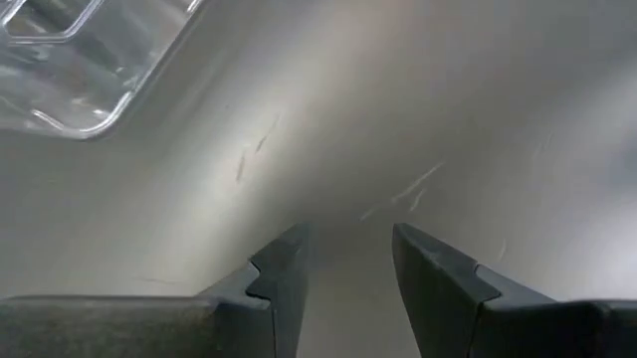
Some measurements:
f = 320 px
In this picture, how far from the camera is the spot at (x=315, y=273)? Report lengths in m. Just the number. 0.201
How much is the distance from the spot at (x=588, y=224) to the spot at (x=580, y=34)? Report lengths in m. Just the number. 0.135
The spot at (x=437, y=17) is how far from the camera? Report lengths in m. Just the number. 0.219
